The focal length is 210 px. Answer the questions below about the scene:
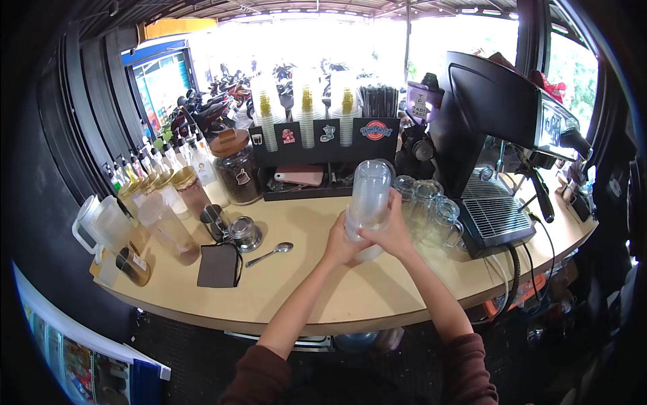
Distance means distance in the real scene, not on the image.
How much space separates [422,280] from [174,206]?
0.788m

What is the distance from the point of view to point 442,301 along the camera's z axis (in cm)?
29.9

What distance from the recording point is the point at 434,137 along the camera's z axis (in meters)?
0.534

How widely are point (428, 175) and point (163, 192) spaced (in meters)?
0.807

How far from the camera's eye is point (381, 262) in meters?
0.477

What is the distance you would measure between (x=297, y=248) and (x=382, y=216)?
9.35 inches

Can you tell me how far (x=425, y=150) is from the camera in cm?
49.4

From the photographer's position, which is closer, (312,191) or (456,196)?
(456,196)

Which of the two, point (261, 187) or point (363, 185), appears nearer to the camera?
point (363, 185)

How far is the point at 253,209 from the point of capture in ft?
2.033

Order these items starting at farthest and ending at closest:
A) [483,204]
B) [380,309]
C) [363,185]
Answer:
[483,204] > [380,309] > [363,185]

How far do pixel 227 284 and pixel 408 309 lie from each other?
1.407ft

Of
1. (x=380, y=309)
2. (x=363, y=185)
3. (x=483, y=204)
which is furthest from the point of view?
(x=483, y=204)

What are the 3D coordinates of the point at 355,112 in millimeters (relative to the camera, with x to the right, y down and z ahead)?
(75, -260, 512)

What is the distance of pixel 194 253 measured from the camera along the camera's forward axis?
0.493m

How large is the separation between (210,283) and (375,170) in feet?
1.530

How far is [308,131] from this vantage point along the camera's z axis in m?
0.541

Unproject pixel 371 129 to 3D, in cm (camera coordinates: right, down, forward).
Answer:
(11.6, -21.0, 51.3)

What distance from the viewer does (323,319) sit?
15.68 inches

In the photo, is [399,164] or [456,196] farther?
[399,164]

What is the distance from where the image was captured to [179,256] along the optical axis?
1.475 ft

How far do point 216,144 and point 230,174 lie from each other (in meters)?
0.100

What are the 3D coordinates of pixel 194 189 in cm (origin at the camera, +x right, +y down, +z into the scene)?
(-41.0, -6.0, 53.8)
